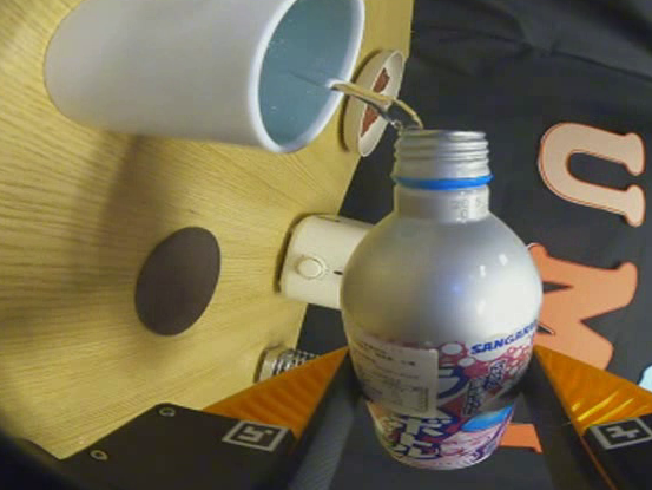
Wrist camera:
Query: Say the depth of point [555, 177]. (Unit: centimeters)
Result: 74.7 cm.
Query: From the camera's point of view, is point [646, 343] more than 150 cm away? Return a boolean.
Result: False
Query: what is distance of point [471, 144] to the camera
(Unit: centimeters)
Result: It's about 9.5 cm away.
